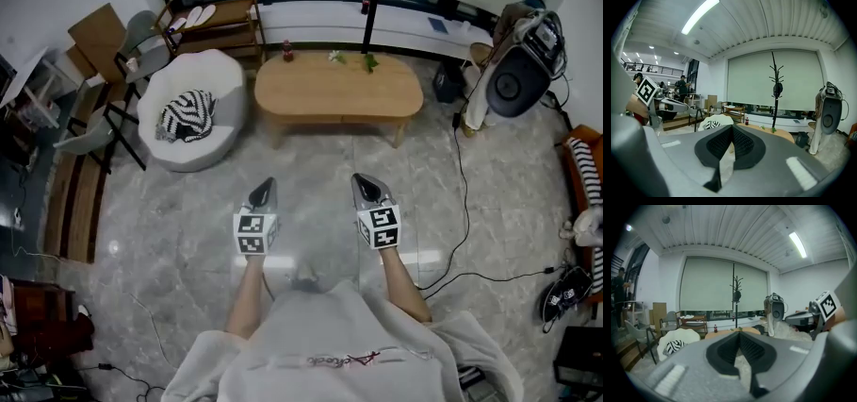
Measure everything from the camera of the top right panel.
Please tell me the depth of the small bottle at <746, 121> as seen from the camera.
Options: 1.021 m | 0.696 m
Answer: 1.021 m
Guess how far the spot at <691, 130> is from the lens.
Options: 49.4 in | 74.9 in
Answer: 49.4 in
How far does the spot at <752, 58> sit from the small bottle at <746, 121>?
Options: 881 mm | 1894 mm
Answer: 1894 mm
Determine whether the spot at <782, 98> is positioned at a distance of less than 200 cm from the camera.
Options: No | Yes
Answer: Yes
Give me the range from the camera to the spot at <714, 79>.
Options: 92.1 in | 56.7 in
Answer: 92.1 in
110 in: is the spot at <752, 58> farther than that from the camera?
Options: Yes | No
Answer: No
